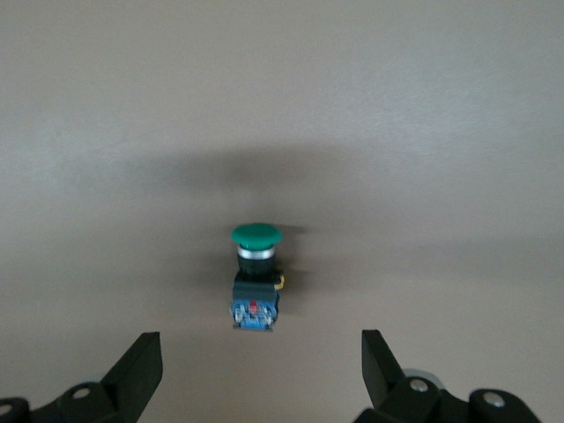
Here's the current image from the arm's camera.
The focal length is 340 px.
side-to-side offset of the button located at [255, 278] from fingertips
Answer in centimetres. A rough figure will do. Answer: left 1 centimetre
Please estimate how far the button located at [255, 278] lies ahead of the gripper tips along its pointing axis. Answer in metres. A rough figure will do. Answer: approximately 0.11 metres
